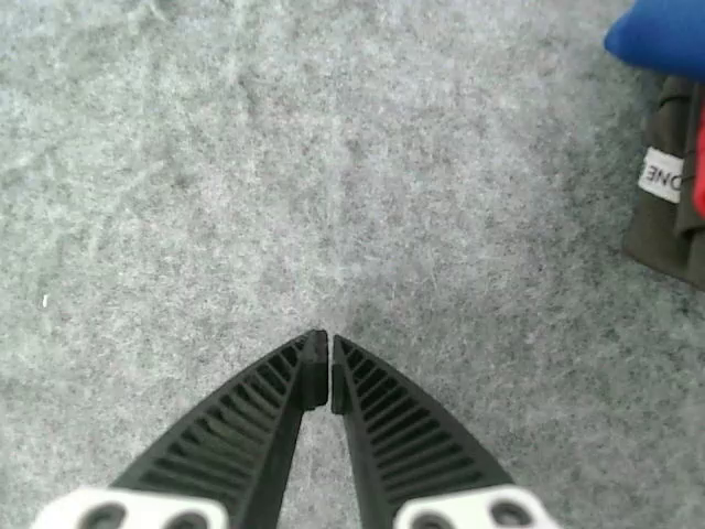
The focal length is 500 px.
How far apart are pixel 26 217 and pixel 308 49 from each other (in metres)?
0.098

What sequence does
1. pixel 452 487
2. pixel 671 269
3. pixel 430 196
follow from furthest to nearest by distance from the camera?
pixel 430 196, pixel 671 269, pixel 452 487

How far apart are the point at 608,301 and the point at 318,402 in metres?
0.081

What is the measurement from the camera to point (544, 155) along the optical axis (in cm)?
13.9

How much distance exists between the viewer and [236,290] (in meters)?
0.142

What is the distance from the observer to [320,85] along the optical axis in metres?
0.146

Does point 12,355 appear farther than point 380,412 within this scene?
Yes

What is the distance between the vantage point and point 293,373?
0.113 metres

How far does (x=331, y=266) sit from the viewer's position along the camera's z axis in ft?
0.462

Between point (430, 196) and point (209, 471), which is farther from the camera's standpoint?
point (430, 196)

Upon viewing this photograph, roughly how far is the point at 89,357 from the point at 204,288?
3.9 centimetres

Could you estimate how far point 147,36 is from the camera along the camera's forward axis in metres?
0.152

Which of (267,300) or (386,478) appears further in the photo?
(267,300)

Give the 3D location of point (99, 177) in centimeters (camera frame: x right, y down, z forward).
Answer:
(-7.9, -2.6, 14.9)

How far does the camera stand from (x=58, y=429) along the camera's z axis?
5.60 inches

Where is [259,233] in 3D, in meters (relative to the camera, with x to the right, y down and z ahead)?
(-0.030, -0.009, 0.143)

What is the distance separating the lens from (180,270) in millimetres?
144

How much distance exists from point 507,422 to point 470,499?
0.062 m

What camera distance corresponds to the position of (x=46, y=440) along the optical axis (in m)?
0.142

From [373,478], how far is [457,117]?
10.1cm

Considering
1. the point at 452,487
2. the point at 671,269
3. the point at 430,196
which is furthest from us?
the point at 430,196

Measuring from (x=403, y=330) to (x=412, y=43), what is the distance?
8.3 cm

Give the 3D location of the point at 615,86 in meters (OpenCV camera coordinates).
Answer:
(0.070, -0.050, 0.139)
